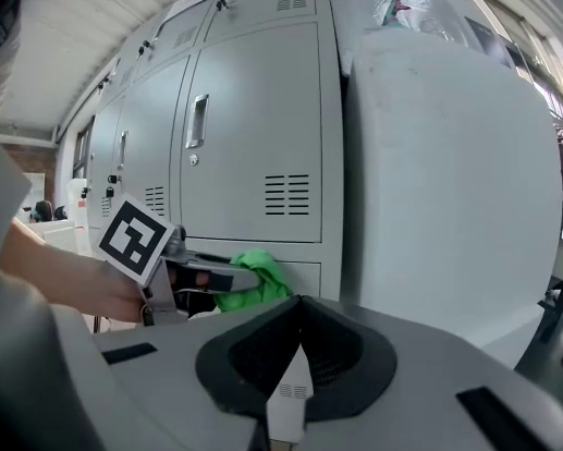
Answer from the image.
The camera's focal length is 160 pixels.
### How far is the point at 237,327 from where the picture was taken, in centimeters?
7.2 cm

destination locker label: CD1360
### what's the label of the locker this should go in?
it should go in the locker labelled CD1360.

### Can you tell if the point at 247,293 is closer to the camera than the point at 297,362? Reply YES or NO.
YES

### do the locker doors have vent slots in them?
yes, they do

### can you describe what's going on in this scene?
a wide-angle view shows a gripper in front of tall grey metal lockers, with a big white surface off to the right. another gripper with a black and white square marker on it is on the left, next to a bright green cloth. a person's arm reaches in behind the marker.

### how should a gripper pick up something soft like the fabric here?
pinch a fold and lift gently

### In the actual world, the cloth near 271,285 is how far from the point at 167,232, in centimeters?
14.0 cm

### How far into the scene is the cloth near 271,285, counting from the camera, in centimeters?
21.7 cm

